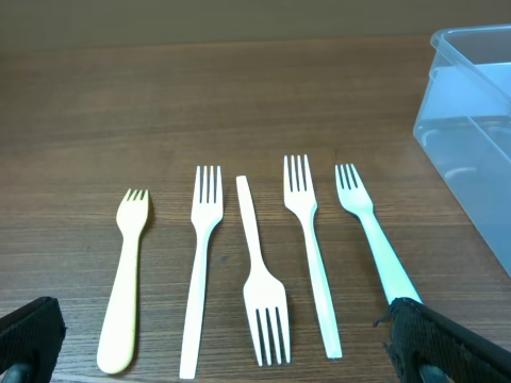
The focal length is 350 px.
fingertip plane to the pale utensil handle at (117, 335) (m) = 0.09
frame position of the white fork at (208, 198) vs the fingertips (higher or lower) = higher
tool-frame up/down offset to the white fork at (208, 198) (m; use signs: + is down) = +0.07
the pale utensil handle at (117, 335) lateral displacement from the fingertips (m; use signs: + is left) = +0.07
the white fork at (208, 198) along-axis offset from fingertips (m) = 0.21
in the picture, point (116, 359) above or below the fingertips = below
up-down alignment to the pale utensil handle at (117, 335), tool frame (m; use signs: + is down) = +0.11
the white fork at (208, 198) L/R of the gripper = left
